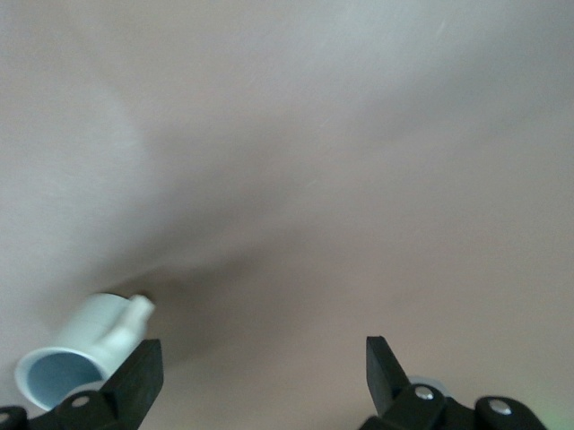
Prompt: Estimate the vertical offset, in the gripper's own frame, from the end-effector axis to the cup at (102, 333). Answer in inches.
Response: 2.8 inches down

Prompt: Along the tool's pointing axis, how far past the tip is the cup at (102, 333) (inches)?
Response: 6.2 inches

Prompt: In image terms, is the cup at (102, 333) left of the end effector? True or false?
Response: true

